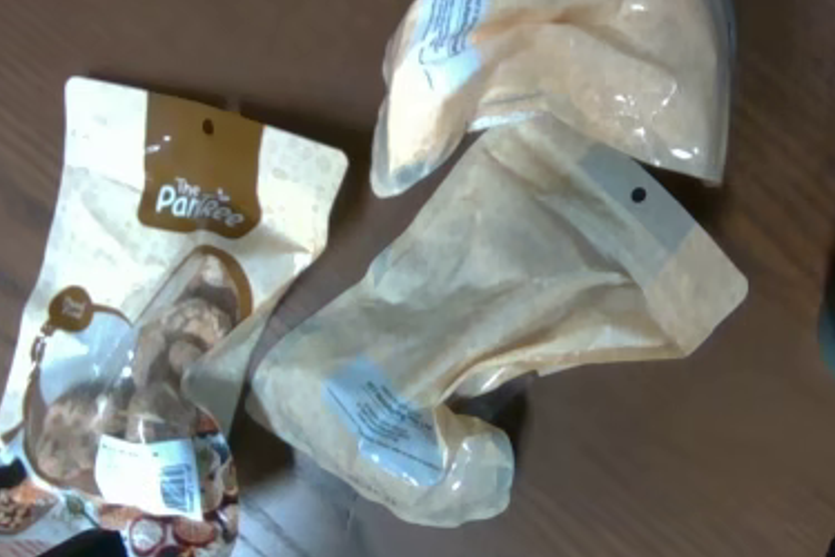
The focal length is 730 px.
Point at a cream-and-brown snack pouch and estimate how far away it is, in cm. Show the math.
Position in the image: (553, 270)
Edge pixels: (351, 482), (651, 178)
Size in pixels = √((651 - 351)² + (482 - 178)²) = 427 px
True size ≈ 20.3 cm
Distance = focal length × true size / size in pixels = 730 × 20.3 / 427 = 34.7 cm
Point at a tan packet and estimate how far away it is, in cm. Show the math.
Position in the image: (593, 45)
Edge pixels: (387, 61), (731, 44)
Size in pixels = √((731 - 387)² + (61 - 44)²) = 344 px
True size ≈ 16.2 cm
Distance = focal length × true size / size in pixels = 730 × 16.2 / 344 = 34.4 cm
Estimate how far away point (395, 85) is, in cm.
32.8
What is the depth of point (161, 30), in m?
0.369
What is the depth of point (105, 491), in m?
0.329
